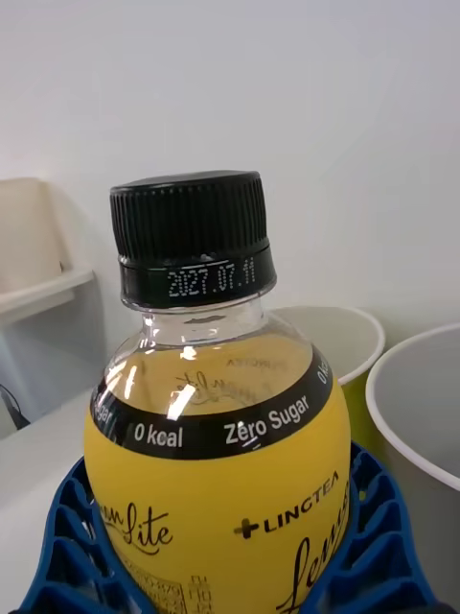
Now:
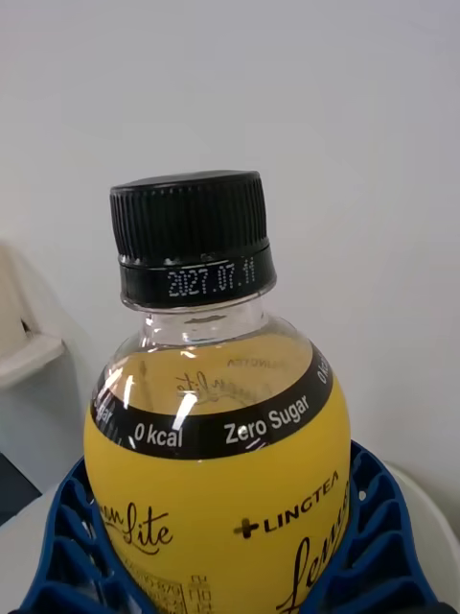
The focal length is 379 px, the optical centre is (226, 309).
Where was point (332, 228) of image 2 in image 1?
[299, 112]
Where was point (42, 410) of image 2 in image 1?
[70, 348]
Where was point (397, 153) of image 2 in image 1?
[339, 42]
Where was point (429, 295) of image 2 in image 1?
[365, 148]
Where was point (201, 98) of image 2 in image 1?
[209, 25]
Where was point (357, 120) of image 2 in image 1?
[314, 22]
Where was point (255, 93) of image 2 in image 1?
[246, 14]
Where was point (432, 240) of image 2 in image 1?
[364, 104]
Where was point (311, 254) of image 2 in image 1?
[286, 136]
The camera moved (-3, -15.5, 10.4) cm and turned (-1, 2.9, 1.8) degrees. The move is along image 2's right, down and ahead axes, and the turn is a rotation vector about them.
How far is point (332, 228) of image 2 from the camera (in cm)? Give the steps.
In image 1: (299, 112)
Lens distortion: small
Without the rotation = (299, 112) rotated by (1, -2.9, -1.8) degrees = (274, 103)
Parallax in y = 103 - 228 = -125 px
Pixels from centre = 103 - 309 = -206 px
Depth = (focal length · move down - pixels from centre · move ahead) / parallax = (379 · (-15.5) - (-206) · 10.4) / (-125) = (-5874.5 - (-2142.4)) / (-125) = -3732.1 / (-125) = 29.9 cm
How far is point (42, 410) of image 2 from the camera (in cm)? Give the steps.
In image 1: (70, 348)
Lens distortion: small
Without the rotation = (70, 348) rotated by (1, -2.9, -1.8) degrees = (49, 347)
Parallax in y = 347 - 410 = -63 px
Pixels from centre = 347 - 309 = 38 px
Depth = (focal length · move down - pixels from centre · move ahead) / parallax = (379 · (-15.5) - 38 · 10.4) / (-63) = (-5874.5 - 395.2) / (-63) = -6269.7 / (-63) = 99.5 cm
